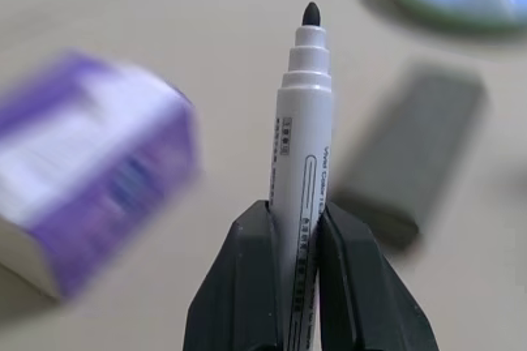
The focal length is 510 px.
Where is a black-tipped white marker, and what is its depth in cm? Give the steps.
Position in the image: (296, 193)
Opposite edges: (271, 217), (318, 220)
Apparent span = √((318 − 271)² + (220 − 217)²) = 47 px
Physical span ≈ 1.1 cm
Distance = focal length × physical span / apparent span = 510 × 1.1 / 47 = 11.9 cm
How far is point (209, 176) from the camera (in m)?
0.330
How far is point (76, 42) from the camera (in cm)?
43.5
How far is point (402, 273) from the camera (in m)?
0.284
